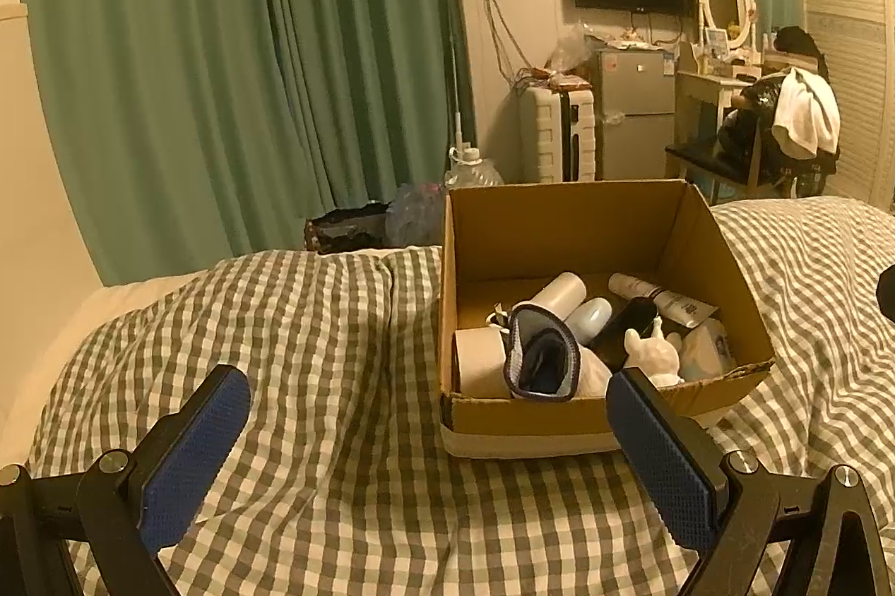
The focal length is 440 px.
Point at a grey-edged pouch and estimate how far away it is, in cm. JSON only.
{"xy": [543, 354], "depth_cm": 22.7}
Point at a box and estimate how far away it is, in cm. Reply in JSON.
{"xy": [508, 239], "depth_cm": 37.2}
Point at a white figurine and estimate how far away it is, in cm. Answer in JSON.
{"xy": [653, 354], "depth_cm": 26.8}
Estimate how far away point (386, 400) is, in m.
0.336
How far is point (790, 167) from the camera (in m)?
1.025
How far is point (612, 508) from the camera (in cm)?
23.4
